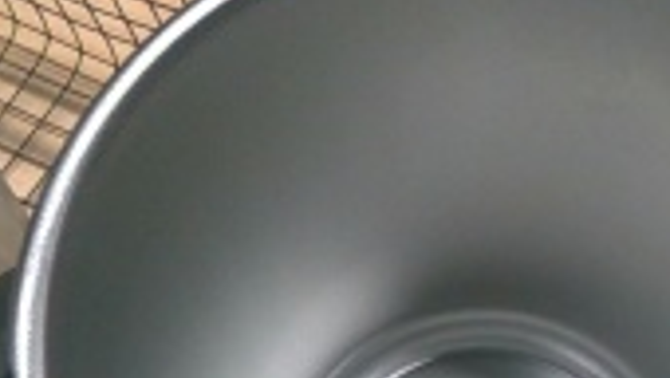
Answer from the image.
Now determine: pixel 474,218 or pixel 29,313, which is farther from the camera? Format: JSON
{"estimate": "pixel 474,218"}
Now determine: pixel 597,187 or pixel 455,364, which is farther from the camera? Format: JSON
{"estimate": "pixel 455,364"}
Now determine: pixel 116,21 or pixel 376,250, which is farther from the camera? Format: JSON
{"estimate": "pixel 116,21"}
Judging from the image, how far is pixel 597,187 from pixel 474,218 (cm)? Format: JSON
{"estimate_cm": 1.5}
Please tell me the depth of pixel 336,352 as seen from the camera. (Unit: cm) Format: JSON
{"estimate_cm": 11.0}
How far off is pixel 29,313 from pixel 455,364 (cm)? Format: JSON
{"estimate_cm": 6.6}
